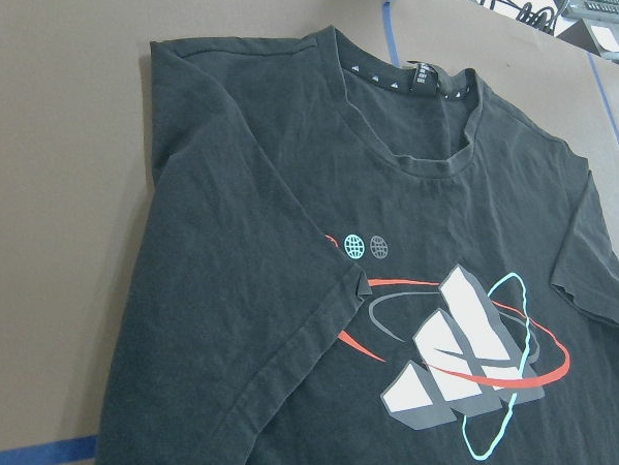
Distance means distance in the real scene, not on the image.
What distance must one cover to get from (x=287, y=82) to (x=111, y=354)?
22.4 cm

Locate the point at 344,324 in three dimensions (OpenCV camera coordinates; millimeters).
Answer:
(23, 61, 318)

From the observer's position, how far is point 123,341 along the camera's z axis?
237 millimetres

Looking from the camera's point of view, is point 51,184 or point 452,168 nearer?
point 51,184

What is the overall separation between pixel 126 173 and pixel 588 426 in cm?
42.5

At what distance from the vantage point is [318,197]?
34.1 centimetres

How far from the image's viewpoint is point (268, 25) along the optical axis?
376mm

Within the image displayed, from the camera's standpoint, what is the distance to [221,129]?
30.2 cm

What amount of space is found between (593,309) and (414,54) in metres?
0.300

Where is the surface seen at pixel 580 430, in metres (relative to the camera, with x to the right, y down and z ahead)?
(0.232, 0.169, 0.404)

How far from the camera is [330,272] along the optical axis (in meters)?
0.324

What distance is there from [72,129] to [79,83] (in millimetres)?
31

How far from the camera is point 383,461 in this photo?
0.298m

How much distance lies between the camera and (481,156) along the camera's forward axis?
17.84 inches

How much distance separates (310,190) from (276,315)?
0.312 feet

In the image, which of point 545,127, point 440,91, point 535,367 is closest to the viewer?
point 535,367

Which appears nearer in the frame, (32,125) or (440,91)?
(32,125)

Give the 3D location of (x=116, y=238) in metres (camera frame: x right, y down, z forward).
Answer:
(-0.105, 0.003, 0.263)

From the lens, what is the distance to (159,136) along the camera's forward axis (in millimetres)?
288

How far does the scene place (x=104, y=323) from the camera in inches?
9.70

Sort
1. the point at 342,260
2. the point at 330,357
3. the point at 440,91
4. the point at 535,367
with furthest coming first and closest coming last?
the point at 440,91
the point at 535,367
the point at 342,260
the point at 330,357

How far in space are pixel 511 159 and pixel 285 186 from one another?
10.75 inches

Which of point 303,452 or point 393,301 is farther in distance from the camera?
point 393,301
